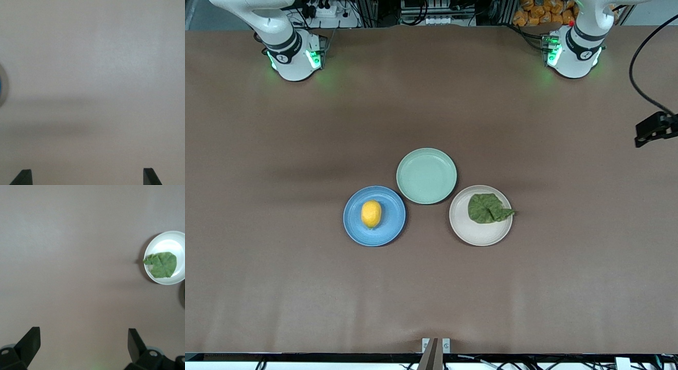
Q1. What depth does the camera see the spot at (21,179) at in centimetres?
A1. 13.0 centimetres.

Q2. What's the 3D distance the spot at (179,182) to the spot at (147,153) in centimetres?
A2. 16.0 centimetres.

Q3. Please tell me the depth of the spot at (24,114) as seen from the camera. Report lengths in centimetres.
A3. 62.0 centimetres.

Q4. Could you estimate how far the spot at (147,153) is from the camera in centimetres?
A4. 62.0 centimetres.

